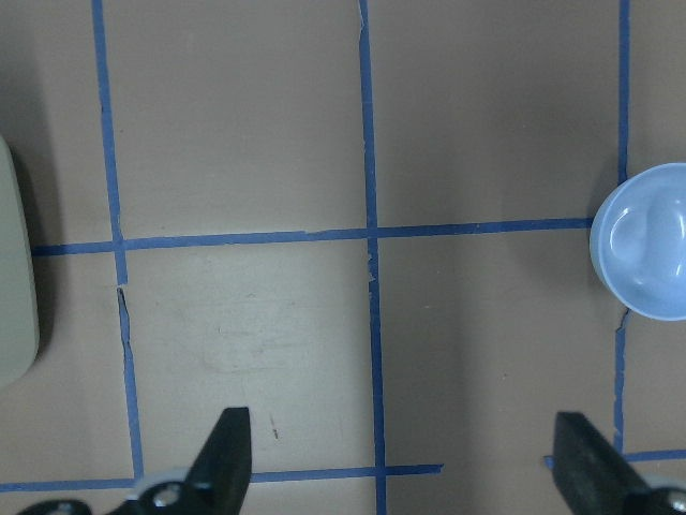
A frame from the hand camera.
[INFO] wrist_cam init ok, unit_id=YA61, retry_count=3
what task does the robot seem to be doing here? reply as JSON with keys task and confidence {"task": "unclear, possibly moving tableware around a taped surface; the gripper is open and holding nothing", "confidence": "low"}
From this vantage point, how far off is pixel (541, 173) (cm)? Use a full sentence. From where the picture was taken, pixel (541, 173) is about 47.0cm away.
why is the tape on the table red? The tape isn't red, it's blue.
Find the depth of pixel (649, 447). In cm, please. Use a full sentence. Judging by eye, pixel (649, 447) is 49.8cm from the camera.
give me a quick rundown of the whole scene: A grayish-tan surface is marked into a grid with strips of blue tape. A light blue bowl sits at the right edge and part of a pale, rounded object shows at the left edge. Two dark gripper fingers are open at the bottom of the frame.
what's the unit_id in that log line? unit_id is YA61
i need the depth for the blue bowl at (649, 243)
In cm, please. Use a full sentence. The blue bowl at (649, 243) sits 46.8cm from the camera.
